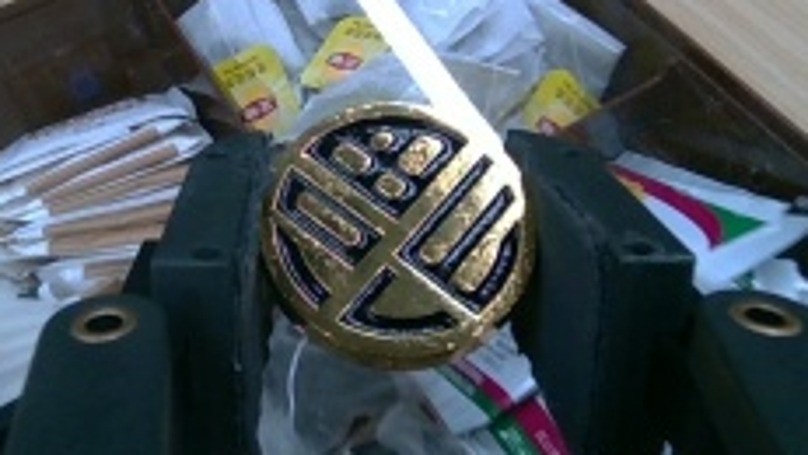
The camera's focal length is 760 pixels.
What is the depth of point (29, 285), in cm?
19.6
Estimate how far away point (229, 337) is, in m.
0.072
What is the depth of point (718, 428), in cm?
6.2
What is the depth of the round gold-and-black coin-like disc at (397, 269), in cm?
9.2
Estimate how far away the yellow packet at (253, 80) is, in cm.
26.2
